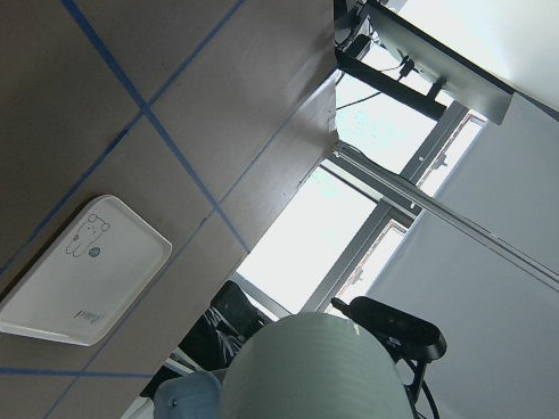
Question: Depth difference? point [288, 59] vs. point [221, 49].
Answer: ~19.5 centimeters.

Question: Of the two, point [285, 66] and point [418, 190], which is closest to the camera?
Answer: Point [285, 66].

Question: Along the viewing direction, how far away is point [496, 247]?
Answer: ~133.9 centimeters.

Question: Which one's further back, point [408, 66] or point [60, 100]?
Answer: Point [408, 66].

